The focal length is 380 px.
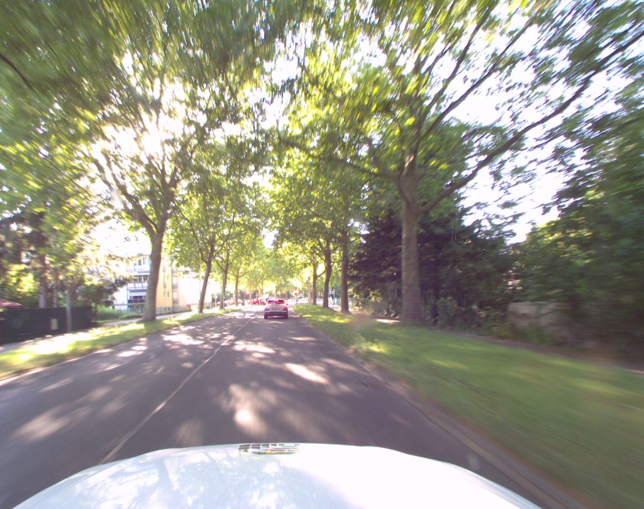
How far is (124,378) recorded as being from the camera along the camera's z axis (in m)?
6.63

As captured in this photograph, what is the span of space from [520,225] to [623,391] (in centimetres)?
1966

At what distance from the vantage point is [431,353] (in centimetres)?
877

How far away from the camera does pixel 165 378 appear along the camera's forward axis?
666 cm

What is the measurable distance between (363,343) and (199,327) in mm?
12223

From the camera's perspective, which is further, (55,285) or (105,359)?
(55,285)

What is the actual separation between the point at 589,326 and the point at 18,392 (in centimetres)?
1689

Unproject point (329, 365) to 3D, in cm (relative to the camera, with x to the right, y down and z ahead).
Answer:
(10, 242, 832)

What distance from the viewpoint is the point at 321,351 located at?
34.2 ft

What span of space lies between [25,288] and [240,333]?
20600 millimetres

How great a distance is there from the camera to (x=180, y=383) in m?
6.31

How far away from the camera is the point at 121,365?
7.93 meters

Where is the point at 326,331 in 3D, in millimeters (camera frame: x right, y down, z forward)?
(65, 3175, 15758)

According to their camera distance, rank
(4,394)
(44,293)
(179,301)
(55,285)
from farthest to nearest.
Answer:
1. (179,301)
2. (55,285)
3. (44,293)
4. (4,394)

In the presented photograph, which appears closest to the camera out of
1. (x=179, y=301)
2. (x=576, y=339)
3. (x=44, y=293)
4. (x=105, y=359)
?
(x=105, y=359)

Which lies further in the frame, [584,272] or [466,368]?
[584,272]

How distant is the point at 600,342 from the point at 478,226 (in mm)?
13667

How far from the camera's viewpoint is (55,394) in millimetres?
5385

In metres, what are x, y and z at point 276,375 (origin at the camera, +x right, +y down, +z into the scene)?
(-0.92, 2.32, 7.12)

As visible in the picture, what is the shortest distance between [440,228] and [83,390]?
2370 centimetres

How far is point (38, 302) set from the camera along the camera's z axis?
995 inches

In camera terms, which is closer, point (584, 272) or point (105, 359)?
point (105, 359)

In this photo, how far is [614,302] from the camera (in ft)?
43.0
